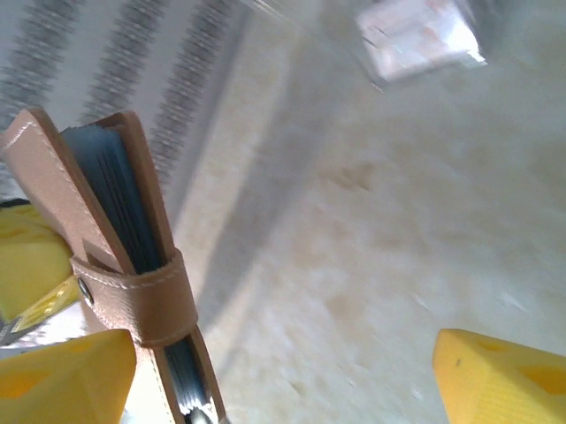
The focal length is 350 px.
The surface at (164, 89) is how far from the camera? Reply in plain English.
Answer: 0.764 meters, roughly.
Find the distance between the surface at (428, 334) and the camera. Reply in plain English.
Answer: Roughly 0.214 meters.
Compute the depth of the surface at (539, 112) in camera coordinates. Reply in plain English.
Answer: Roughly 0.199 meters from the viewpoint.
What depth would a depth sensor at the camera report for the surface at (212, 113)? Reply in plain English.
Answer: It's 0.812 meters away.
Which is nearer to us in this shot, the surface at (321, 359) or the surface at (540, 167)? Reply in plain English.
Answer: Should be the surface at (540, 167).
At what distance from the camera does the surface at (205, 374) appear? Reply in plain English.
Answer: 0.107 meters.
